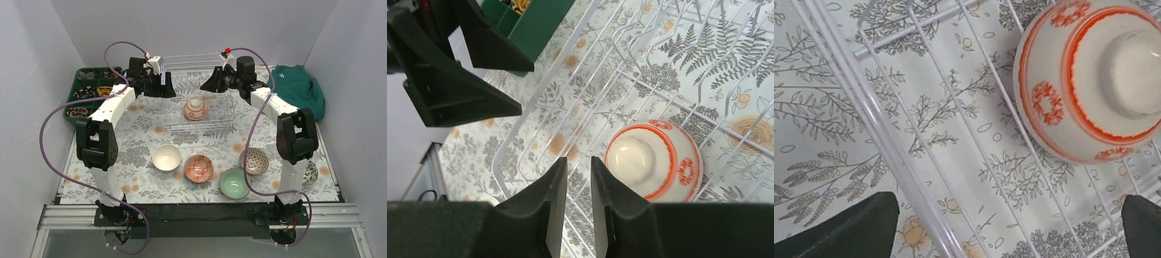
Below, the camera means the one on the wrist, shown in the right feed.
(1) How far must I translate sideways so my jaws align with the red-white patterned bowl at (1099, 82) (m)?
Solution: right: 0.049 meters
(2) How far is the red-white patterned bowl at (1099, 82) from me, looking through this camera (m)?
Solution: 0.241 meters
